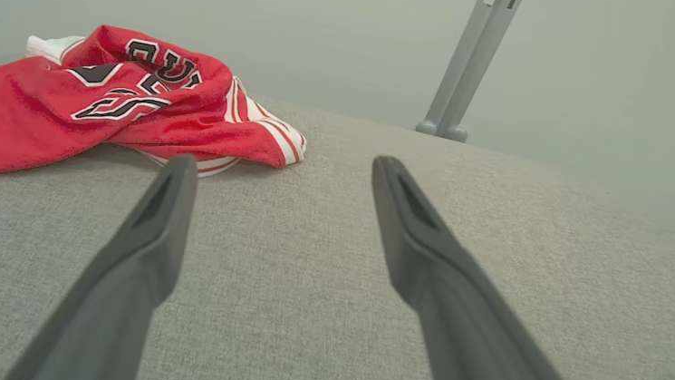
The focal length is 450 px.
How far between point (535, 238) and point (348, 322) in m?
0.20

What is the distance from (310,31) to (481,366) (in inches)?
26.38

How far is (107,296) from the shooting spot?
6.9 centimetres

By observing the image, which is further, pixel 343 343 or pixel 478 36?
pixel 478 36

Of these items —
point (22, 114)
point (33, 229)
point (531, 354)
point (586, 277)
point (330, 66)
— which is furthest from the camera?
point (330, 66)

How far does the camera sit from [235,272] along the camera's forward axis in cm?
24.8

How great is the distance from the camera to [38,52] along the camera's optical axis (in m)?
0.33

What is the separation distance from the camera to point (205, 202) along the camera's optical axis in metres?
0.28

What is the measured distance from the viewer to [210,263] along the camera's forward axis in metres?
0.25

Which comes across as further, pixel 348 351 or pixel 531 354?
pixel 348 351

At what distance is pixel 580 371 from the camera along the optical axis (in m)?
0.28

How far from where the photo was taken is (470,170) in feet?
1.46

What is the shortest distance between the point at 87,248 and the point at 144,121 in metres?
0.09

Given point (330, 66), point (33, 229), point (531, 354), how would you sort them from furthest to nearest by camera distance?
point (330, 66)
point (33, 229)
point (531, 354)

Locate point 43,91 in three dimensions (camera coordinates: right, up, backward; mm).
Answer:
(-197, 66, -265)

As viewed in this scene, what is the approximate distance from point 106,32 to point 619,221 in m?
0.48

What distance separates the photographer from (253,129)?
1.007 ft

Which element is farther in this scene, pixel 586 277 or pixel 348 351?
pixel 586 277

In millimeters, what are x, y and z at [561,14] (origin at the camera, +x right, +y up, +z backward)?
(353, 280, -724)

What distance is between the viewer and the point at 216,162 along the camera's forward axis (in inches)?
11.82

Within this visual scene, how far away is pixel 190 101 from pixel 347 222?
13.9 centimetres

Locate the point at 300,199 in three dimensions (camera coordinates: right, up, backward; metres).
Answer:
(-0.026, -0.006, -0.314)

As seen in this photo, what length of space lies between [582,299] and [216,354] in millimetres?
253
